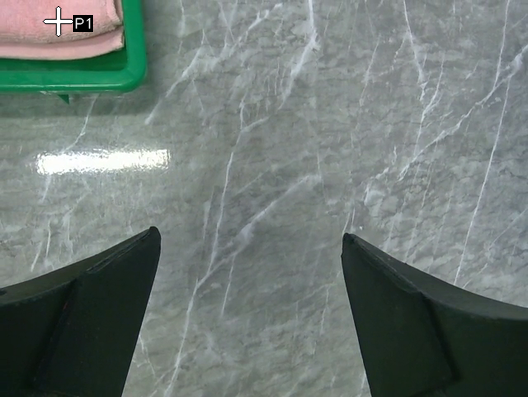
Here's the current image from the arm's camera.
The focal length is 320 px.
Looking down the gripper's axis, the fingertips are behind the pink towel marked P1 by 16 cm.
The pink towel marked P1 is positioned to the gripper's left.
